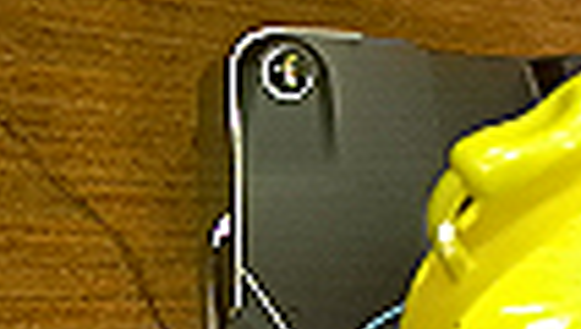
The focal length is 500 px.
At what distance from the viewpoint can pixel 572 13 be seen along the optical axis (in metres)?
1.008

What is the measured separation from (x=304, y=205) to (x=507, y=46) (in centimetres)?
69.3

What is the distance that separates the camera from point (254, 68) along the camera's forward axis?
1.634ft

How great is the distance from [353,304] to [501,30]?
2.405 ft

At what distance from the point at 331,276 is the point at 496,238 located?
0.322 m

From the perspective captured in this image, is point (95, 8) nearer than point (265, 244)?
No

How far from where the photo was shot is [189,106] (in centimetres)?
75.7

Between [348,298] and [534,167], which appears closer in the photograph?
[534,167]

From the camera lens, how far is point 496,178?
154mm

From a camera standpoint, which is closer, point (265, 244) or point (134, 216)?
point (265, 244)

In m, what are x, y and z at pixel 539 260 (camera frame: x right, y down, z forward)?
(0.086, 0.033, 0.168)

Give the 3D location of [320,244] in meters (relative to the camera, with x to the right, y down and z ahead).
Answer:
(0.029, 0.075, 0.468)

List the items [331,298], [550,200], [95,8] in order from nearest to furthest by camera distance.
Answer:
[550,200], [331,298], [95,8]

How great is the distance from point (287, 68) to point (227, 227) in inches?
6.63

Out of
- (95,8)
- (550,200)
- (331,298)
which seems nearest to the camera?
(550,200)

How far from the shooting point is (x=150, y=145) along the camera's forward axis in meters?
0.749

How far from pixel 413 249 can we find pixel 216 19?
44.0 centimetres

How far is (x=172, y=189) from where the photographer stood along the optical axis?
0.757 metres

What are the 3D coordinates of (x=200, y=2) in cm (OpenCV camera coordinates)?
(-12.7, -22.8, 70.4)

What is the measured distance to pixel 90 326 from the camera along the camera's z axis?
27.45 inches

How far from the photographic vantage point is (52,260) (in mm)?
697

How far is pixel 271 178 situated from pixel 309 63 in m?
0.125

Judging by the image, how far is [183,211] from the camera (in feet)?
2.492
